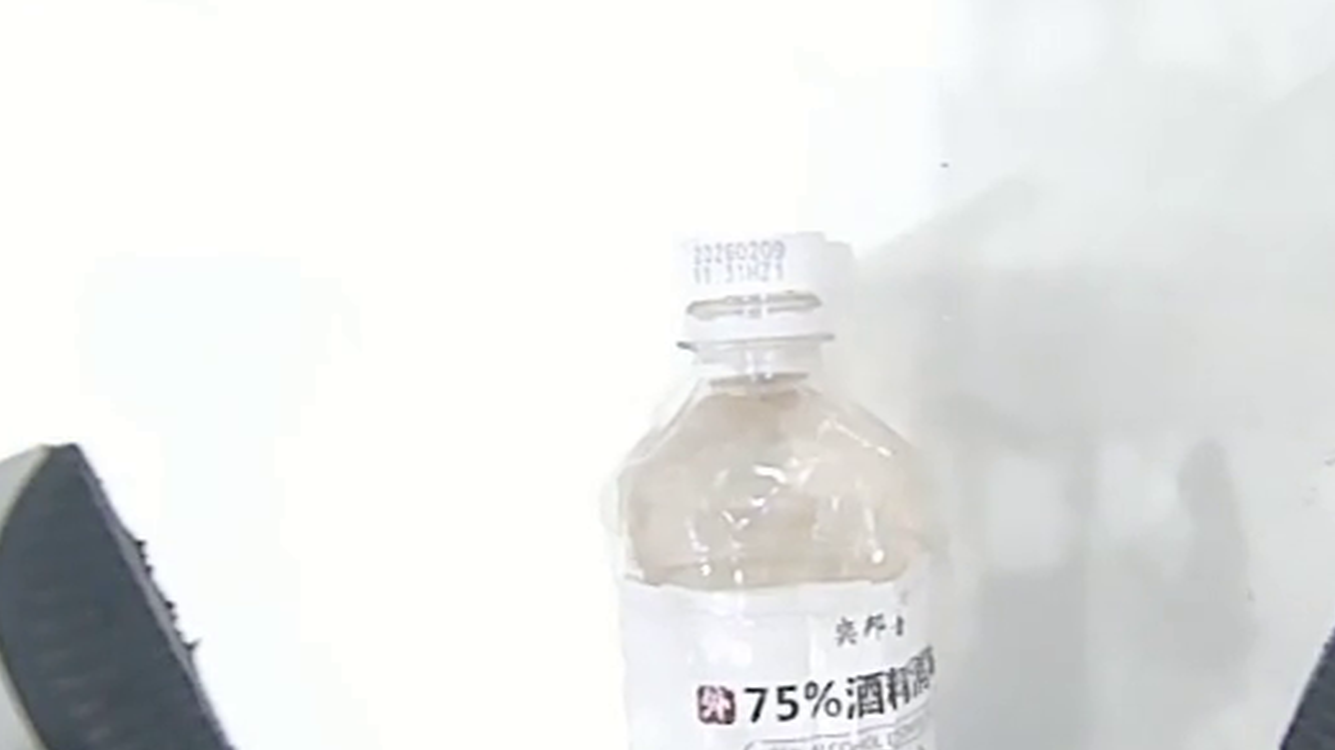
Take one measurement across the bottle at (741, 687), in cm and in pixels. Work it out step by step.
Physical span ≈ 5.7 cm
Opposite edges: (626, 692), (934, 680)
Apparent span = √((934 - 626)² + (692 - 680)²) = 308 px
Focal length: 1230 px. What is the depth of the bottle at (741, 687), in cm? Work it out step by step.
Depth = focal length · physical span / apparent span = 1230 · 5.7 / 308 = 22.8 cm
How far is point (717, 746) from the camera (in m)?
0.218
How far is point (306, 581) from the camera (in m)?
0.294
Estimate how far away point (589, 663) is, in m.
0.295
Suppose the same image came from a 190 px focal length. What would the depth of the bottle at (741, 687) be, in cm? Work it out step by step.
Depth = focal length · physical span / apparent span = 190 · 5.7 / 308 = 3.5 cm
